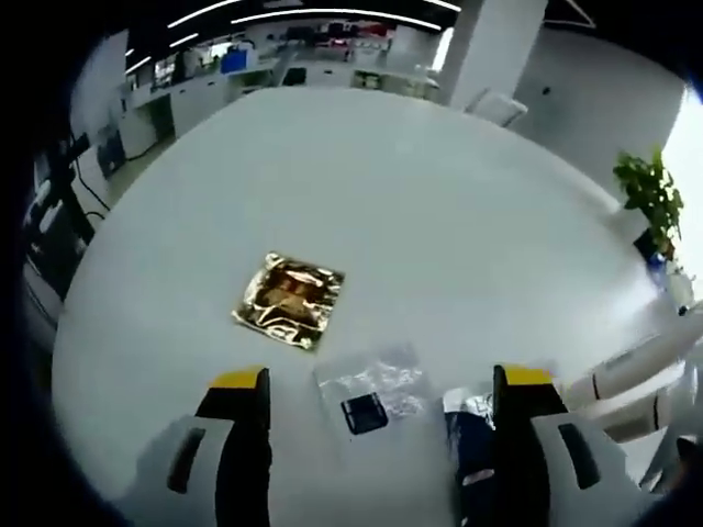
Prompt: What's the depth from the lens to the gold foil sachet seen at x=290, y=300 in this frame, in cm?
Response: Roughly 15.6 cm.

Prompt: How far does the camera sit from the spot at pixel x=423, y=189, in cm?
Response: Roughly 27.0 cm.

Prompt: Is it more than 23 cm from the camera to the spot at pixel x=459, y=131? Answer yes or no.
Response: Yes.

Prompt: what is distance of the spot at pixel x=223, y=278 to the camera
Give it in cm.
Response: Roughly 15.6 cm.

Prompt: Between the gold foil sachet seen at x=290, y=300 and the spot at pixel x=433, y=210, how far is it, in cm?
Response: Roughly 17.7 cm.

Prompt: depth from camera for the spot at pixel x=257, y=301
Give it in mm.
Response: Roughly 151 mm.

